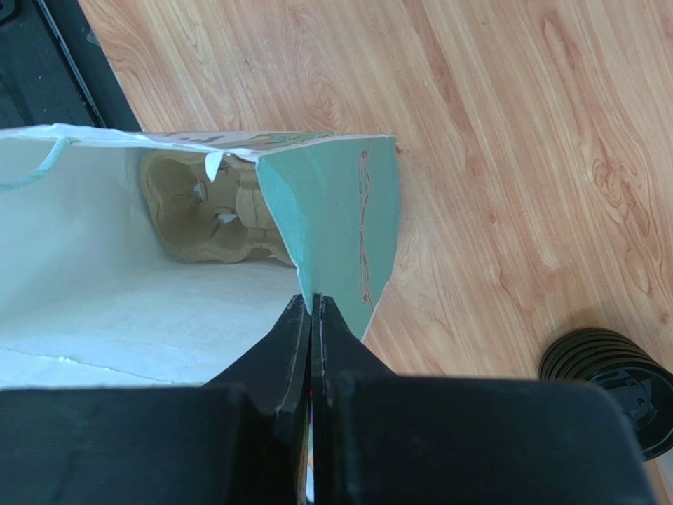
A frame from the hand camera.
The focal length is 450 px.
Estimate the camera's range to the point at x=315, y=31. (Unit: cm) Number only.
38.8
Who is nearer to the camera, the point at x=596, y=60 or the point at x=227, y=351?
point at x=227, y=351
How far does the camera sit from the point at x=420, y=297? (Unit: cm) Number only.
43.3
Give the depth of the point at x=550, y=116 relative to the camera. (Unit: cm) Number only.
39.5
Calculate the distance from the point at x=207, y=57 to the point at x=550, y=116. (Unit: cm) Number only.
30.4
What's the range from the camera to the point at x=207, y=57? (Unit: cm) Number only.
39.6
